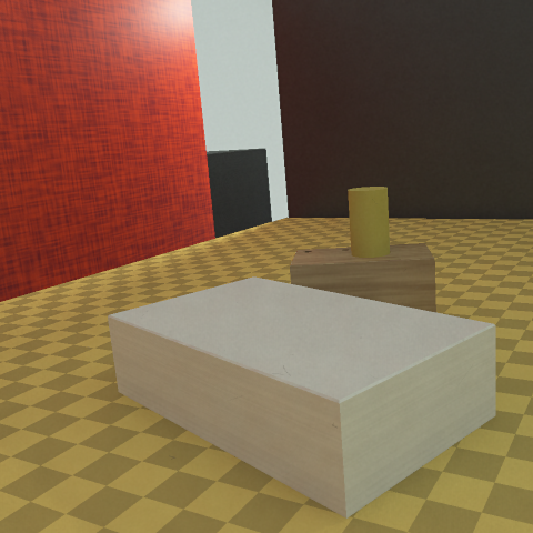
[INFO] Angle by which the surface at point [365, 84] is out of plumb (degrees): 0
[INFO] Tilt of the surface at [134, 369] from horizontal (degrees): 90
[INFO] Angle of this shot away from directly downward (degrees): 78
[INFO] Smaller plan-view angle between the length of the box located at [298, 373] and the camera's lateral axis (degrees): 51
